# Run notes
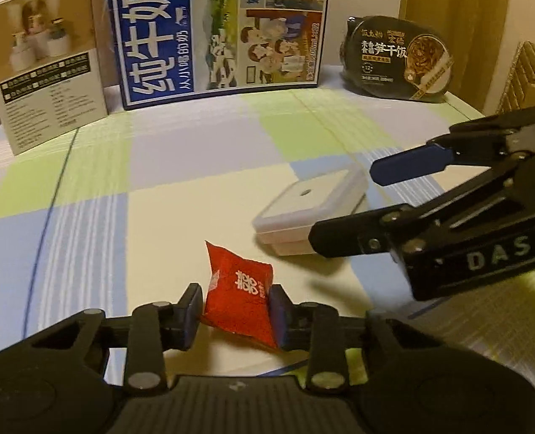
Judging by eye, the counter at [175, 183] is 25.6 cm from the camera.
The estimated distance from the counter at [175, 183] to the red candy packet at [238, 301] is 14.9 cm.
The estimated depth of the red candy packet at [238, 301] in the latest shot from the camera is 13.9 cm.
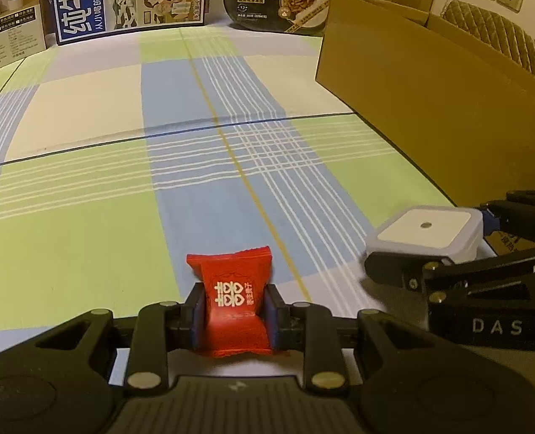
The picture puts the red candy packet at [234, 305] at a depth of 13.8 cm.
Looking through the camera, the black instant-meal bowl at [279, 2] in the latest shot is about 48.5 cm away.
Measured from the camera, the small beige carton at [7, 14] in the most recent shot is 29.2 cm away.
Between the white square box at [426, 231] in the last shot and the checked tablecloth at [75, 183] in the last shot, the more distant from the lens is the checked tablecloth.
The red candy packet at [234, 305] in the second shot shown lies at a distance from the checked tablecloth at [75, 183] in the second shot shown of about 17.1 cm.
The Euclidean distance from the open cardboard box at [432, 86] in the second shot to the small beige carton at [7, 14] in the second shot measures 60.2 cm.
